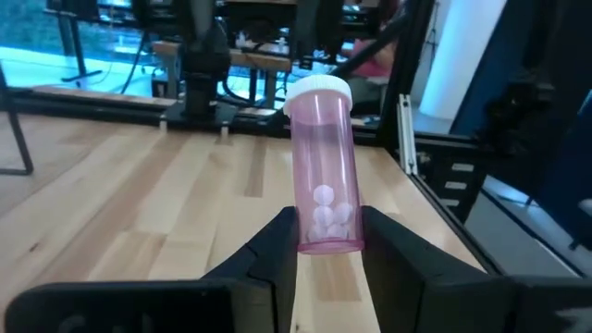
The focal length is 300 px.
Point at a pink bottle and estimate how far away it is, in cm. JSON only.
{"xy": [317, 107], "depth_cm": 10.7}
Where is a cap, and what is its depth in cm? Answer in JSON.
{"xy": [319, 81], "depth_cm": 10.8}
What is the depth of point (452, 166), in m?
0.604
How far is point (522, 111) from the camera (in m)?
0.569
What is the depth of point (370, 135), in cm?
59.2
